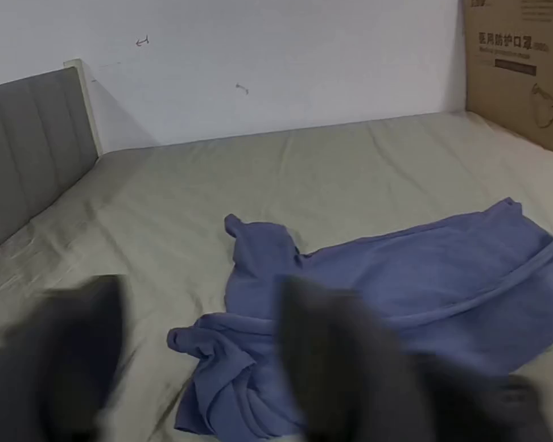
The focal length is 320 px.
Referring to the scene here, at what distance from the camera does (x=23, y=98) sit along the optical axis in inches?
24.31

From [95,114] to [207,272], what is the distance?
0.921 m

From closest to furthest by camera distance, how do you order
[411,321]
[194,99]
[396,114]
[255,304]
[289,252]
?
[411,321] → [255,304] → [289,252] → [194,99] → [396,114]

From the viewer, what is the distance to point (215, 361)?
0.329 m

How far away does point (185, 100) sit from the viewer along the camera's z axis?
1.059 m

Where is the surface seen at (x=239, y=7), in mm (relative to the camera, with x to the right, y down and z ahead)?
(-98, -706, 908)

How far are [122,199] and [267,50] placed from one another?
697 millimetres

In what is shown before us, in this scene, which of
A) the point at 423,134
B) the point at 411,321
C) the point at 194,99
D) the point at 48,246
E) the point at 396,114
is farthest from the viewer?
the point at 396,114

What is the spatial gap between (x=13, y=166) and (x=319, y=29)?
41.13 inches

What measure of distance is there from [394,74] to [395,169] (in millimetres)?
543

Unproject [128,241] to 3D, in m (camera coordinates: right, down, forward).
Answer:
(-0.280, 0.050, 0.580)

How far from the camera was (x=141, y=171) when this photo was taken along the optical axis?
2.925ft

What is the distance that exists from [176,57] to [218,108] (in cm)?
24.2

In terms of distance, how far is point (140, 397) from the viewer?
314mm

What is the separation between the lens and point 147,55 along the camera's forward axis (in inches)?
37.57

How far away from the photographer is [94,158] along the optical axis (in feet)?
3.360

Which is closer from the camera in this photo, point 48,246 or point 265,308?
point 265,308

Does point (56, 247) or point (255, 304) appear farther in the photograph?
point (56, 247)

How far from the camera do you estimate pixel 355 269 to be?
47.7cm

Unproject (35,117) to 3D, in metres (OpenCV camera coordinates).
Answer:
(-0.654, -0.256, 0.675)

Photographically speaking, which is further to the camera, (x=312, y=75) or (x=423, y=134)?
(x=312, y=75)

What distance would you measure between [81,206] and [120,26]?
674mm

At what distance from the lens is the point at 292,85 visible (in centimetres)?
107.2
